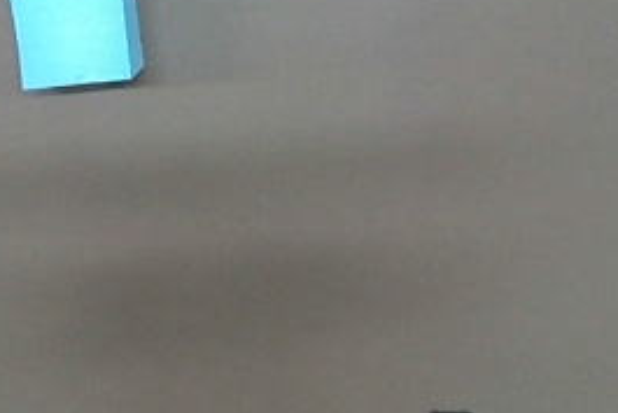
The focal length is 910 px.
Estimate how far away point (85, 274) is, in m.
0.57
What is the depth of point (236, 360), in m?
0.58
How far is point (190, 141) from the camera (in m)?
0.55
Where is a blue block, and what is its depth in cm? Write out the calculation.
Position in the image: (78, 24)
Edges: (18, 36), (138, 22)
Size in pixels = sqrt((138 - 18)^2 + (36 - 22)^2) = 121 px
Physical size: about 6.6 cm
Distance from the camera = focal length * physical size / size in pixels = 910 * 6.6 / 121 = 49.6 cm
